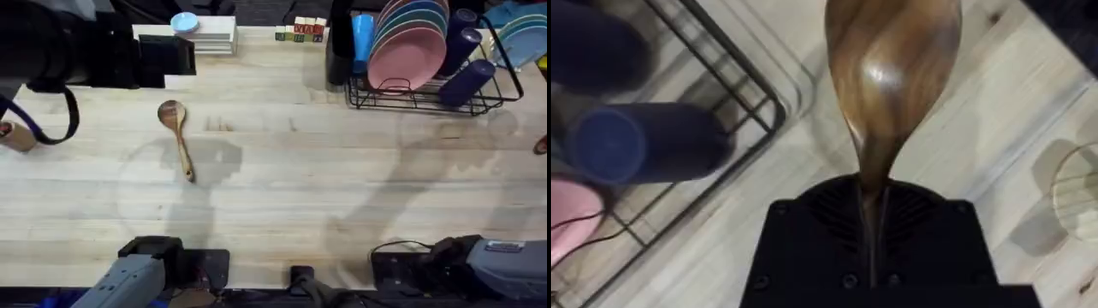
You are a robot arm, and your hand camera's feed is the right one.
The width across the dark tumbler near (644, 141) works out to 0.06 m.
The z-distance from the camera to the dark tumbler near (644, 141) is 0.23 m.
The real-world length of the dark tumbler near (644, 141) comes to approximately 0.12 m.
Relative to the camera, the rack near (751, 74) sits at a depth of 0.26 m.
